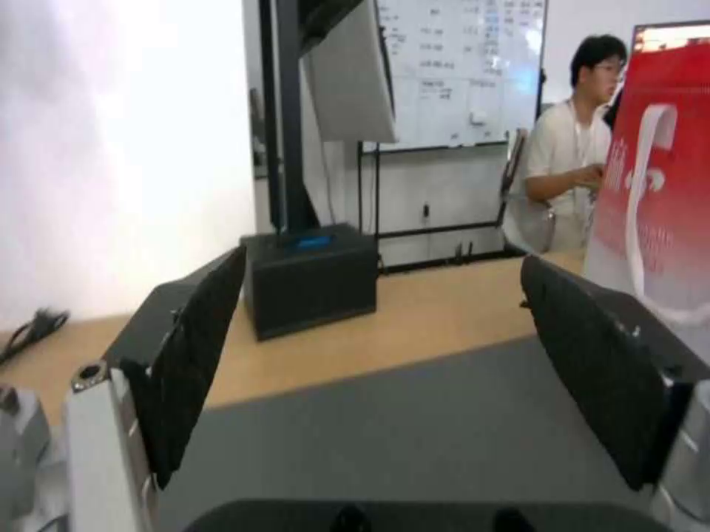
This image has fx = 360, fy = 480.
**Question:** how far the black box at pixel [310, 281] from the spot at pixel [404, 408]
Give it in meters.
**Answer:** 0.206 meters.

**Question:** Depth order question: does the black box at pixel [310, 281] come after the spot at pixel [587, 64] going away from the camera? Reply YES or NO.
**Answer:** NO.

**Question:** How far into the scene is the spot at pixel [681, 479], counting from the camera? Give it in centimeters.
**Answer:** 7.3 centimeters.

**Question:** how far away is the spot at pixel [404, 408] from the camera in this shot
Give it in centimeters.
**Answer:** 40.0 centimeters.

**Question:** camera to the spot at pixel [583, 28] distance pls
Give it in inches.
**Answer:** 115.2 inches.

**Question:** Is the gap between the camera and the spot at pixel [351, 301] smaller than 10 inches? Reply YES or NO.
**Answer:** NO.

